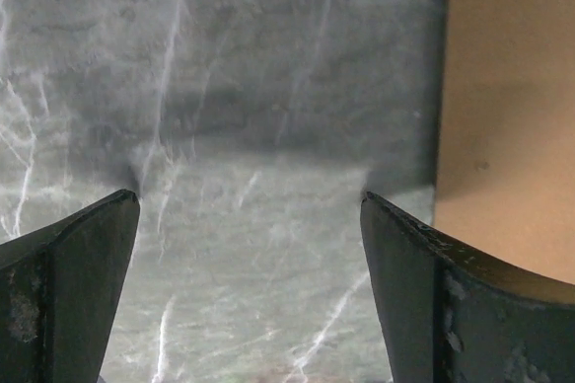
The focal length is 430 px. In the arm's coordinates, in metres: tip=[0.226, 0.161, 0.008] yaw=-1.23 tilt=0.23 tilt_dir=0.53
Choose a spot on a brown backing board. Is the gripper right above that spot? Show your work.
Brown backing board: at (559, 183)
Spot straight below the gripper: (247, 191)
Error right in the picture ≈ 0.107 m
Error up in the picture ≈ 0.009 m
Picture right, in the arm's axes = (cos(yaw), sin(yaw)) = (cos(-1.23), sin(-1.23)) = (0.334, -0.942)
Picture up, in the arm's axes = (-sin(yaw), cos(yaw)) = (0.942, 0.334)
Move = error right × picture right + error up × picture up = 0.107 × (0.334, -0.942) + 0.009 × (0.942, 0.334) = (0.044, -0.098) m
Target = tip + move = (0.226, 0.161) + (0.044, -0.098) = (0.270, 0.063) m
Distance to move = √(0.044² + (-0.098)²) = 0.107 m
Lined up (within 0.02 m)? 0.107 ≥ 0.02, so no
